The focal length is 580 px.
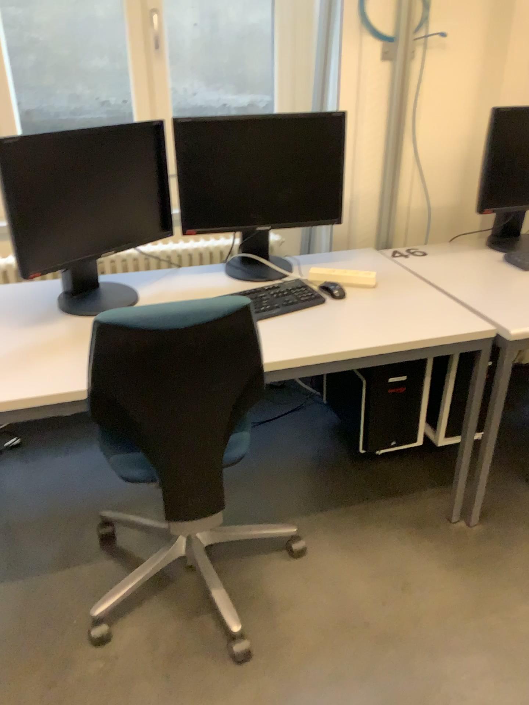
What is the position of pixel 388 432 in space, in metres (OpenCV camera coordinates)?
(0.43, 0.30, 2.03)

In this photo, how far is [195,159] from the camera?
6.06 ft

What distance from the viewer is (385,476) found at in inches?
86.8

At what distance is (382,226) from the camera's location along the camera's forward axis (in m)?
2.35

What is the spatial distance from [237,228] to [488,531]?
51.8 inches

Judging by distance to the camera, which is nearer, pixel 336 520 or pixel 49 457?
pixel 336 520

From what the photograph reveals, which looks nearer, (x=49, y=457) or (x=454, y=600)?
(x=454, y=600)

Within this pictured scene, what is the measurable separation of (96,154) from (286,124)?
2.01ft

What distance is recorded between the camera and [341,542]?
6.24 feet

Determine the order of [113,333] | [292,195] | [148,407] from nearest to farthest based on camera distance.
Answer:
[113,333]
[148,407]
[292,195]

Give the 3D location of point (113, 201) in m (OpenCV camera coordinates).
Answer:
(-0.45, -0.43, 1.73)

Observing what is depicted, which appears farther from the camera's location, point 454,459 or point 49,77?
point 49,77

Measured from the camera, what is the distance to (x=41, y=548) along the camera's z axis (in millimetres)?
1887

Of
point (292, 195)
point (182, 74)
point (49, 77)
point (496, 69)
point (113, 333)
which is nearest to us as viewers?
point (113, 333)

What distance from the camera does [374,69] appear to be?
211 centimetres

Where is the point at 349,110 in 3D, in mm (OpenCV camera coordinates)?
(324, -878, 2182)

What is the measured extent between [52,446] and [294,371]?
4.33 feet

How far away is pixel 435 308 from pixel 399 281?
250mm

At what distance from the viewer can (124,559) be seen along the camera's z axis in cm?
185

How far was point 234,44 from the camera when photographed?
13.6ft

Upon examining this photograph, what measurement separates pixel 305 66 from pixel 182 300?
1726mm

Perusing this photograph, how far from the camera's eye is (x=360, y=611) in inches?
65.8

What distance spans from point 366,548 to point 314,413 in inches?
31.8
